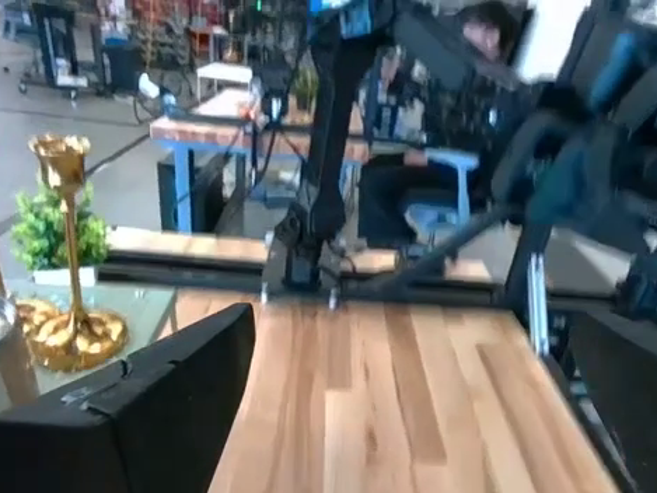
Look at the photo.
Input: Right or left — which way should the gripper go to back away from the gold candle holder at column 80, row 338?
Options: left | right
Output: right
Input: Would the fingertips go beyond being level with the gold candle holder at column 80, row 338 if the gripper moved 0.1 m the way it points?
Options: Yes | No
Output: No
